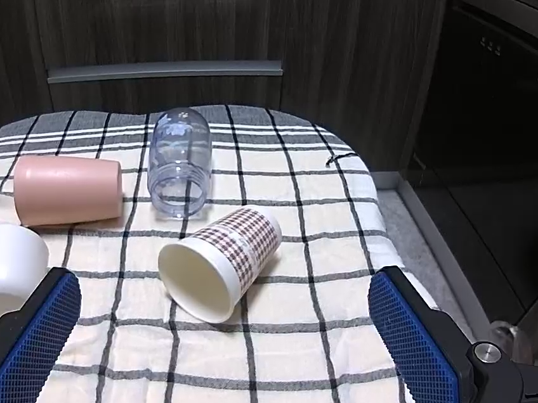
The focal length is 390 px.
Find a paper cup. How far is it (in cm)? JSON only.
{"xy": [205, 270], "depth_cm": 27.2}
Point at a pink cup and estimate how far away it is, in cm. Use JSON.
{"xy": [54, 187], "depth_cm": 34.9}
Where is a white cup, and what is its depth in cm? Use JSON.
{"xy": [12, 256], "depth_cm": 26.9}
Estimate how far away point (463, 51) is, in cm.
75.0
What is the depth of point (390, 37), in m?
0.869
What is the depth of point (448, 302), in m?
0.824
